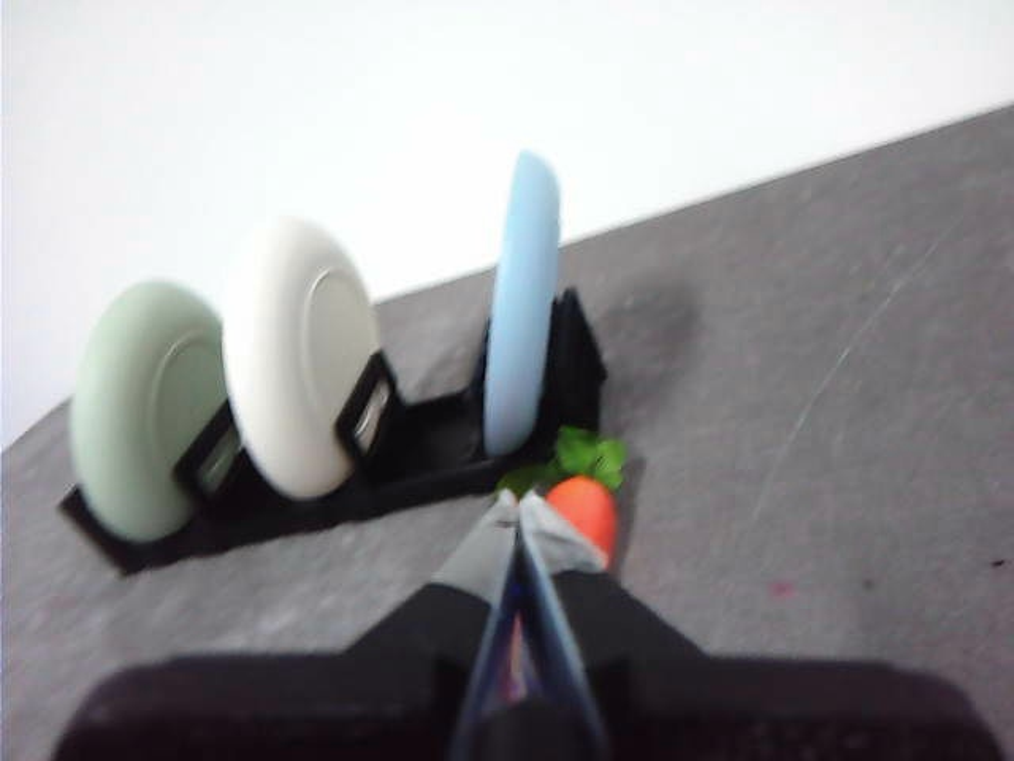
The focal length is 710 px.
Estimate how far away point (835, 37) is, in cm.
65.7
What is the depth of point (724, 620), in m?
0.333
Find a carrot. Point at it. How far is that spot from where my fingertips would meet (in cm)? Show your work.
Where the fingertips would meet: at (519, 516), depth ≈ 13.4 cm
Carrot: at (579, 498), depth ≈ 38.3 cm
Forward = object depth - fingertip depth = 38.3 - 13.4 = 24.9 cm
Right of the fingertips ≈ 3.2 cm
Down from the fingertips ≈ 3.9 cm
Straight-line distance = √(forward² + right² + down²) = √(24.9² + 3.2² + 3.9²) = 25.4 cm
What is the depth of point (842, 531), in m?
0.349
